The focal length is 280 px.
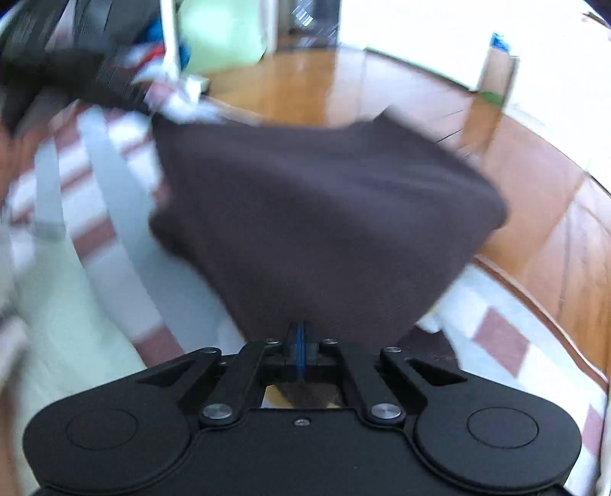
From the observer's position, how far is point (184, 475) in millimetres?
37

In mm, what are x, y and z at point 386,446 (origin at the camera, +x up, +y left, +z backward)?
(-36, -17, -46)

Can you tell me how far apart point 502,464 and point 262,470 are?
1.80 inches

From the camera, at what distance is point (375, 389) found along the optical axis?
0.065m

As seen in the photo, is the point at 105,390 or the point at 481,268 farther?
the point at 481,268

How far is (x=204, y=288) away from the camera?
0.238 metres

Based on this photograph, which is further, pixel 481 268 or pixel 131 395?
pixel 481 268

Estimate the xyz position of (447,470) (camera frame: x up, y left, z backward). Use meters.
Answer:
(-0.037, -0.027, -0.036)

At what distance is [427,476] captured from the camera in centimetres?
3.7

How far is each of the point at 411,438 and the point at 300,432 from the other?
0.024m

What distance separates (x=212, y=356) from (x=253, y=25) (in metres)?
1.141

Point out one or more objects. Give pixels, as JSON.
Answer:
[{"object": "sweater", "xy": [324, 213]}]

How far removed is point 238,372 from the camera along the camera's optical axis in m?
0.075

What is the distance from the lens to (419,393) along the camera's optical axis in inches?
2.49

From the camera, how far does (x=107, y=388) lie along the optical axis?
0.057 m

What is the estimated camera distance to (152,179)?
1.141 ft
